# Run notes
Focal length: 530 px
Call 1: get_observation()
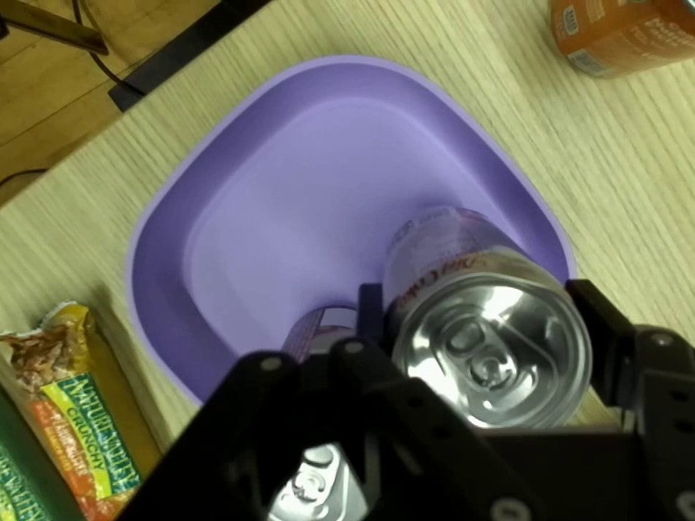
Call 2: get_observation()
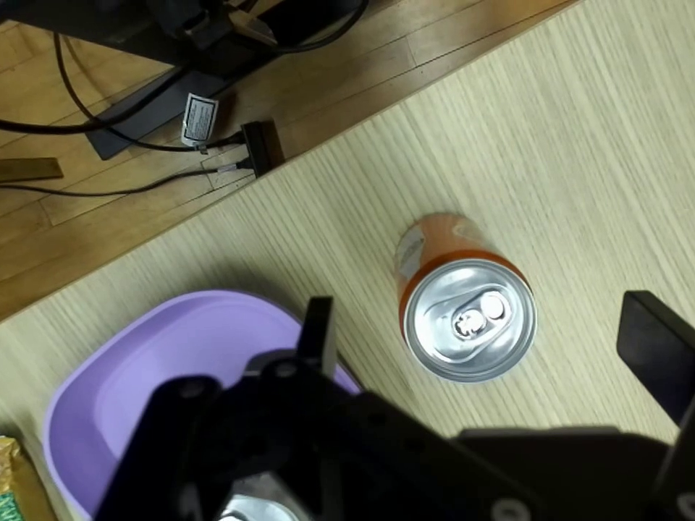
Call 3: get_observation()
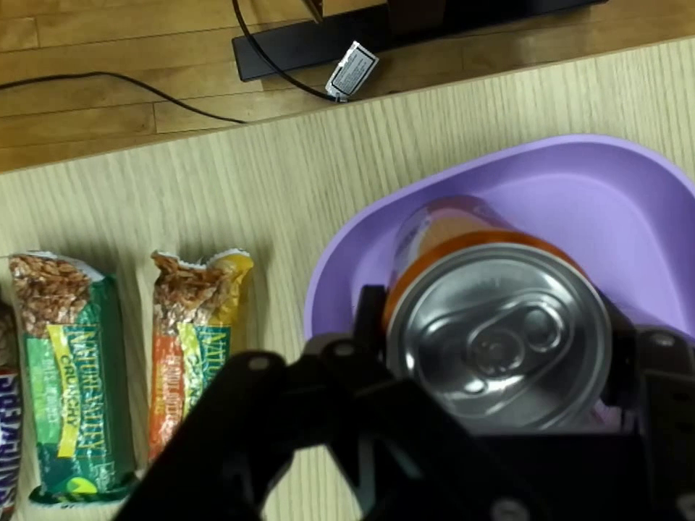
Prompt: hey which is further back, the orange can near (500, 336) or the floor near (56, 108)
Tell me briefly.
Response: the floor

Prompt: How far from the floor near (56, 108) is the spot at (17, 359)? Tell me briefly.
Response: Somewhere around 90.4 cm.

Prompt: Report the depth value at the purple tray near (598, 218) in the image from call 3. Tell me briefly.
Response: It's about 24.0 cm away.

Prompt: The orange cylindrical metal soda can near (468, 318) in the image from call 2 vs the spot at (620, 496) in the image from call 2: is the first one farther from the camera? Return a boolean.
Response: true

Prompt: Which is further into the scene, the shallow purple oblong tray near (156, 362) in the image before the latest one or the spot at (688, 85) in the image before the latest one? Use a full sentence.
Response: The farther one is the shallow purple oblong tray near (156, 362) in the image before the latest one.

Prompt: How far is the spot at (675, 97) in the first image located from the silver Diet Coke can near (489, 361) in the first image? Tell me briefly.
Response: Looks like 18.3 cm.

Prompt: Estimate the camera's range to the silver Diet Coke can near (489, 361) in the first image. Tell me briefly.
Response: Depth: 14.5 cm.

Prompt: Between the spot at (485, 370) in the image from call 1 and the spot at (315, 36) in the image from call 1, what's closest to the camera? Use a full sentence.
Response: The closer one is the spot at (485, 370) in the image from call 1.

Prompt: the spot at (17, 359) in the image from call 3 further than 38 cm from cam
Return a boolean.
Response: false

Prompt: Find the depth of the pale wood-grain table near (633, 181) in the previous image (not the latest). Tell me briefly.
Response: It's about 29.3 cm away.

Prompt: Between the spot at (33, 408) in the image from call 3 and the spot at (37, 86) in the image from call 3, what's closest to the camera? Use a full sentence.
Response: I'd say the spot at (33, 408) in the image from call 3.

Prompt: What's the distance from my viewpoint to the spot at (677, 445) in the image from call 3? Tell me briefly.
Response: Close to 7.7 cm.

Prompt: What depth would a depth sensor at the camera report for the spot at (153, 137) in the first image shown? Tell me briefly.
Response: It's roughly 26.4 cm from the lens.

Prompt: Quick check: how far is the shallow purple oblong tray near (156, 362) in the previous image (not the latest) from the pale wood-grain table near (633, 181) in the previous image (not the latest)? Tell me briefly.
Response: About 30.5 cm.

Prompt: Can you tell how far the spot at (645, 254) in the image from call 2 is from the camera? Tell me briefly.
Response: About 30.3 cm.

